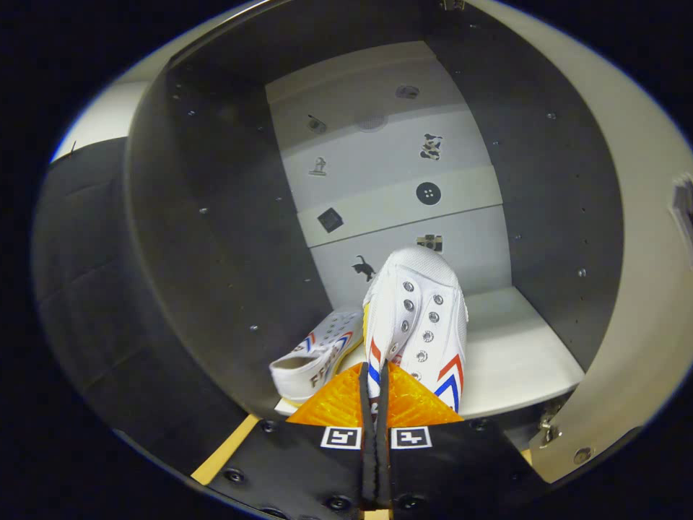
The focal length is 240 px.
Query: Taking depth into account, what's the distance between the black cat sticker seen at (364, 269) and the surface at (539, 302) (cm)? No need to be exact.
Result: Approx. 31cm.
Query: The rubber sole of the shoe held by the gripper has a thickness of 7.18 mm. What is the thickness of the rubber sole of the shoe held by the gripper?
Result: 7.18 mm
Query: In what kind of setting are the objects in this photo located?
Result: Inside a dark-walled compartment
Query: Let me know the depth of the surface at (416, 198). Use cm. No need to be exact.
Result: Approx. 37cm.
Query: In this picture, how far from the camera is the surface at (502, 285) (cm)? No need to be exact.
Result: Approx. 37cm.
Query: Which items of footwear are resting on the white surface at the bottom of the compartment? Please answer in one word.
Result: Sneakers
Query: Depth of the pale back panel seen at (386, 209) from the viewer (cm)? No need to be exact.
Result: Approx. 39cm.
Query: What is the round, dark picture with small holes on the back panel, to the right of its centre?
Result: It is a picture of a button.
